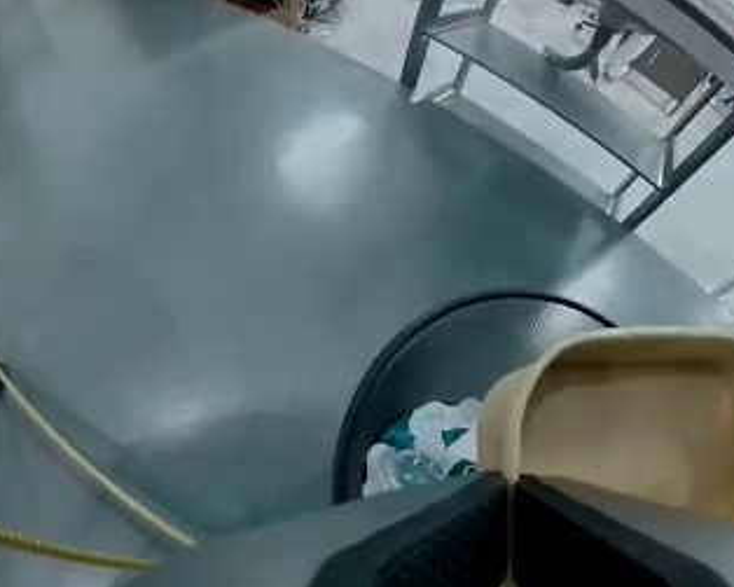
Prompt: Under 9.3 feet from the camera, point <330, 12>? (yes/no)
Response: Yes.

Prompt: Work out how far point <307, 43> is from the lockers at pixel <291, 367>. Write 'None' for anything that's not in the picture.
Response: None

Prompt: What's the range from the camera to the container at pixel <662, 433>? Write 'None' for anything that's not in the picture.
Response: ~0.4 feet.

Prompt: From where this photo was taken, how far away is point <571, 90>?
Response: ~2.3 feet.

